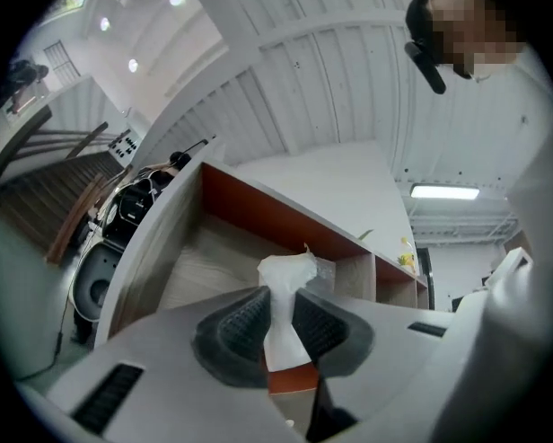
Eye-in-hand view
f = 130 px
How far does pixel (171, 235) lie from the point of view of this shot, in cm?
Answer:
14.1 cm
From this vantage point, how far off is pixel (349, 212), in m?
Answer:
0.887 m
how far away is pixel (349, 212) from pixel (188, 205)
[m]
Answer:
0.963 m
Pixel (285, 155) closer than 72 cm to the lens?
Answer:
No
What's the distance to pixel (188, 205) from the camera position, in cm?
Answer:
15.8 cm
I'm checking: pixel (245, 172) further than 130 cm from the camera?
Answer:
Yes
